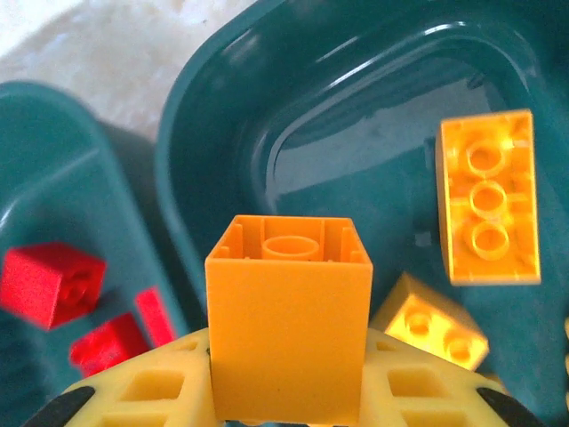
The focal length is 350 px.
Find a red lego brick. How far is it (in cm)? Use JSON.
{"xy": [50, 282], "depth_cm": 18.0}
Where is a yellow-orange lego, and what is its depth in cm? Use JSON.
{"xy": [484, 151], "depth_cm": 13.5}
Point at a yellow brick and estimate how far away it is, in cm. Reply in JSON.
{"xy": [415, 315], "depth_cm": 12.8}
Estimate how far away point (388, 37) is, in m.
0.150
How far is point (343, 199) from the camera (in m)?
0.171
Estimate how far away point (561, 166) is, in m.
0.147
